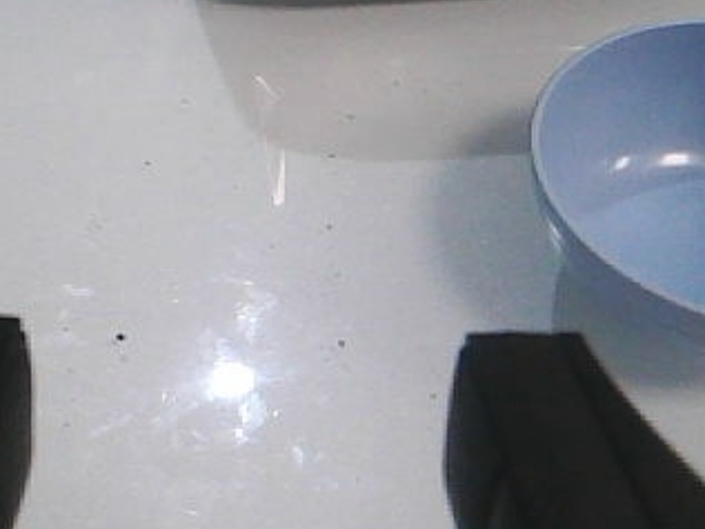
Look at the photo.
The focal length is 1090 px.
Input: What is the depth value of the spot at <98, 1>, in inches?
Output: ~19.7 inches
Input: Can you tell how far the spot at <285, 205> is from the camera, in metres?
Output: ~0.423 metres
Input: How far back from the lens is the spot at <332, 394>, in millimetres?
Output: ~372 millimetres
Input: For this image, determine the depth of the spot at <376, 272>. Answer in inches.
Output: ~15.9 inches
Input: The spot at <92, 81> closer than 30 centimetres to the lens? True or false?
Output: false
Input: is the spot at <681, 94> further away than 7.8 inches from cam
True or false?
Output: true
